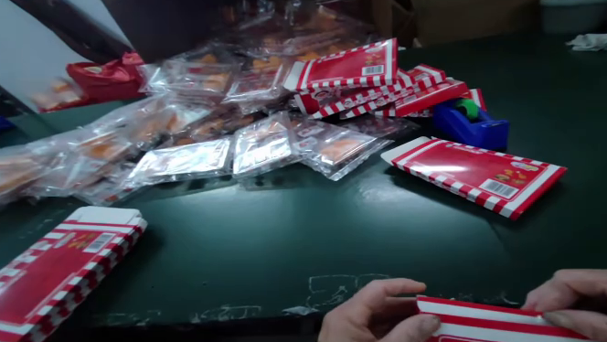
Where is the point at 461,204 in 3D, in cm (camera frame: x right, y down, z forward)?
(22.7, 6.2, 38.8)

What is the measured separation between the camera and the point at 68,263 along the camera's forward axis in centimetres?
42.7

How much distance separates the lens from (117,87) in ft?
6.940

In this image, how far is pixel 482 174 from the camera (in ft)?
1.269

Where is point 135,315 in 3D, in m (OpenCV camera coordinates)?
(-0.206, 0.238, 0.365)

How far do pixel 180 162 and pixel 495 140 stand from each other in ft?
1.927

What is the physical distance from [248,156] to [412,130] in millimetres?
328

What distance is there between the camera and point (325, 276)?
33.7cm

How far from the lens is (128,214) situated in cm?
49.9

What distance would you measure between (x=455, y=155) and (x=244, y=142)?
40.7cm

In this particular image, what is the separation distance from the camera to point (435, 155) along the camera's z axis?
0.447 meters

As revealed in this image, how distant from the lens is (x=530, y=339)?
0.567ft

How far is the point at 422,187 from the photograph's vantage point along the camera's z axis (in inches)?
17.42

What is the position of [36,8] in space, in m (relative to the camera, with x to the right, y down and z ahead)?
(-1.374, -1.116, 1.730)

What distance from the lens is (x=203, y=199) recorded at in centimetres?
55.0

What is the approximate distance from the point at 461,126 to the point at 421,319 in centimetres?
43.0

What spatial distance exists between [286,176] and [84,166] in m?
0.457

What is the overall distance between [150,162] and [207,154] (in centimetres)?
12.1
